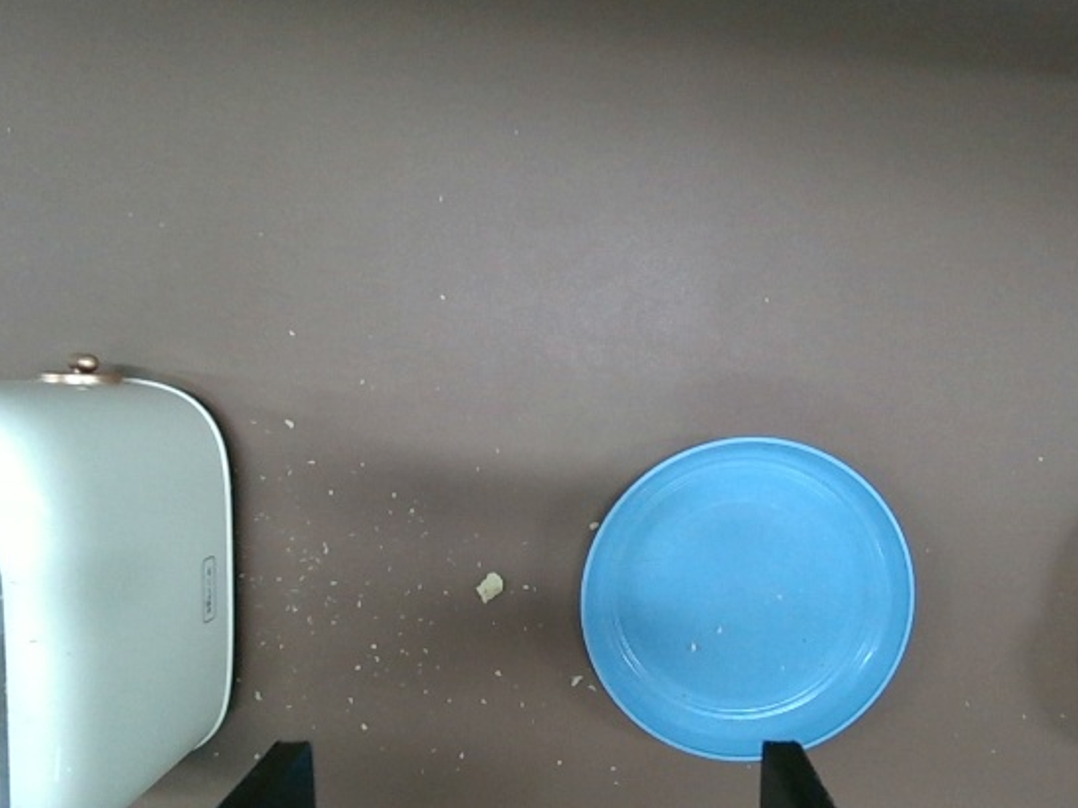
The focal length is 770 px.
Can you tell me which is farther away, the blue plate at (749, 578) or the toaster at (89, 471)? The blue plate
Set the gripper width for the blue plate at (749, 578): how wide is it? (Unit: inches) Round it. About 8 inches
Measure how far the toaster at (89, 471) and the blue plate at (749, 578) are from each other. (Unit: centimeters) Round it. About 35 centimeters
